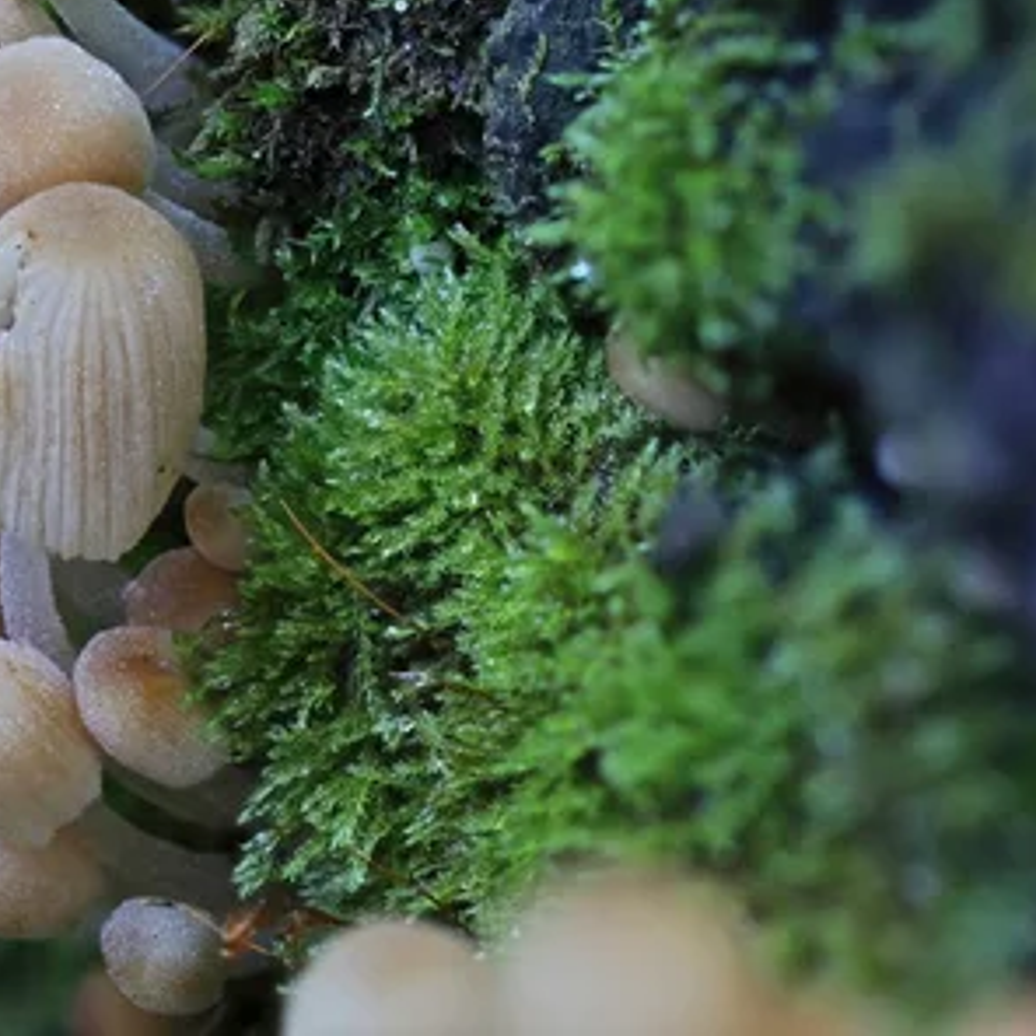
lens-to-mushroom stem at (155, 862) distance: 11 centimetres.
lens-to-ribbed mushroom cap at (75, 372) distance: 10 centimetres.
lens-to-mushroom stalk at (127, 43) distance: 11 centimetres.
